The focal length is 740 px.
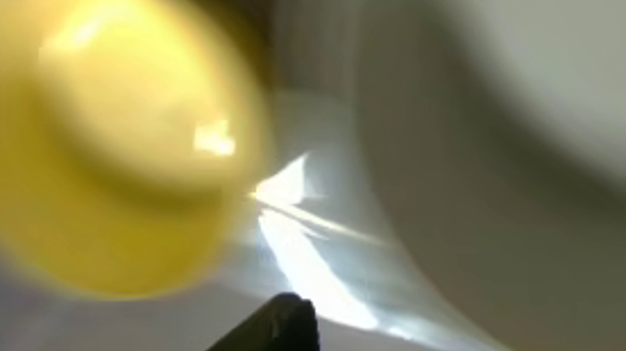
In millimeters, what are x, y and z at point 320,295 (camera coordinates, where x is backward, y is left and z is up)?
(-329, -5, -51)

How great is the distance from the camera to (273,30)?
28.8 cm

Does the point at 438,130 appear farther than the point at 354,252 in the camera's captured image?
No

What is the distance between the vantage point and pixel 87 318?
0.376 metres

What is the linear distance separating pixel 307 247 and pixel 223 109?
0.073 m

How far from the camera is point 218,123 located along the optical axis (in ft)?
0.953

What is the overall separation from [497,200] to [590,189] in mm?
34

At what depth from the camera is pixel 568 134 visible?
0.243 meters

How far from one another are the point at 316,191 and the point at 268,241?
0.033 metres

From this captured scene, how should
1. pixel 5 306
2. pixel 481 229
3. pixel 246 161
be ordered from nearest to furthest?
pixel 481 229 → pixel 246 161 → pixel 5 306

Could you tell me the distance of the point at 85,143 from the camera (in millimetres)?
305

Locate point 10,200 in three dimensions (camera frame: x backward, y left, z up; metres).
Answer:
(-0.295, 0.106, -0.008)

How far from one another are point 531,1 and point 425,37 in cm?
3.8

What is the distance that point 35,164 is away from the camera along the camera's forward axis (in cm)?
29.9

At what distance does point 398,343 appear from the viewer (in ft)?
1.070

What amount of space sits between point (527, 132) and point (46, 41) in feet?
0.589

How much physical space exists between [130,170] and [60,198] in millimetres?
26

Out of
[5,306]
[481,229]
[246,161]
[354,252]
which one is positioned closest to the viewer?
[481,229]

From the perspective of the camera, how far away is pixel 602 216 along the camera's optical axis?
0.235 metres

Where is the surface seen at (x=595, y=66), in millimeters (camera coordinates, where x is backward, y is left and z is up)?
(-233, -94, 36)

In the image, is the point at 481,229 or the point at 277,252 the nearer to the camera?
the point at 481,229

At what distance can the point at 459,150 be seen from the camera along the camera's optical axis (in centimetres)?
23.9

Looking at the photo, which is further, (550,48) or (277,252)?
(277,252)
